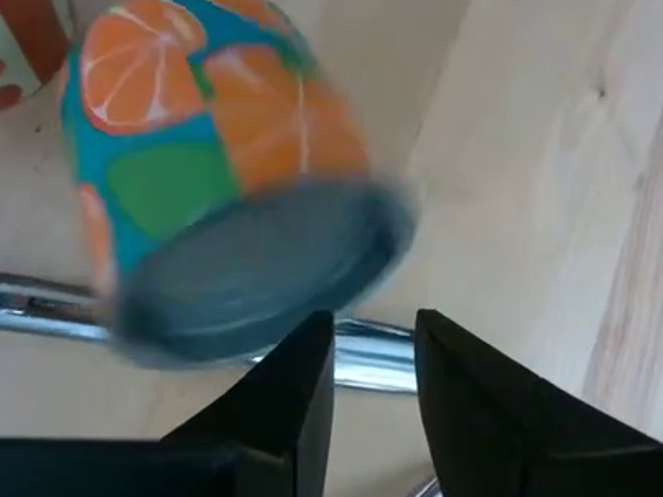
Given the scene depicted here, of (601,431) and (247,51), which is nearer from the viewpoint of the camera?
(601,431)

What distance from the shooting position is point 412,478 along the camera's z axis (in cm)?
17.2

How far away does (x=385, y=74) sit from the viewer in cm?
18.0

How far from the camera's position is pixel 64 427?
14.1 cm

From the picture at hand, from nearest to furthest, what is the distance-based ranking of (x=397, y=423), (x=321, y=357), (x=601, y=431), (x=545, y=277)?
(x=601, y=431) → (x=321, y=357) → (x=397, y=423) → (x=545, y=277)

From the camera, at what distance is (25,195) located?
0.142m

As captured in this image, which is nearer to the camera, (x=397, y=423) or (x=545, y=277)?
(x=397, y=423)

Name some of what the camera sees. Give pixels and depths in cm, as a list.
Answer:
- shiny metal utensil (7, 301): 13.1 cm

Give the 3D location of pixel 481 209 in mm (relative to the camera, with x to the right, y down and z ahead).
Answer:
(52, -14, 188)

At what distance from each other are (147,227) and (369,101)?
4.24 inches

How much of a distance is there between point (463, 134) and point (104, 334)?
0.133 metres

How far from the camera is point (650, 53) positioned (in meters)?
0.220

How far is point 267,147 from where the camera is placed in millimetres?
94

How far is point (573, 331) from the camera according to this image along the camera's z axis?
0.197 m

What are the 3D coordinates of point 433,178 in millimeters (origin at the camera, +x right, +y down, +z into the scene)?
(35, -24, 183)

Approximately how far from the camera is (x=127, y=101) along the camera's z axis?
94 mm

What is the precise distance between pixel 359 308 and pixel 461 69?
93 mm
